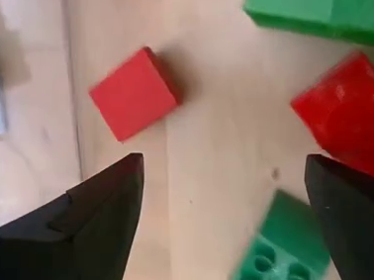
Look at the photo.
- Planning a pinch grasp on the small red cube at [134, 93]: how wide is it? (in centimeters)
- Around 3.9cm.
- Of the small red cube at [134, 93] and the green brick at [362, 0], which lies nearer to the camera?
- The green brick.
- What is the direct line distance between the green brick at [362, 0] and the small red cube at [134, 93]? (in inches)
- Around 3.7in.
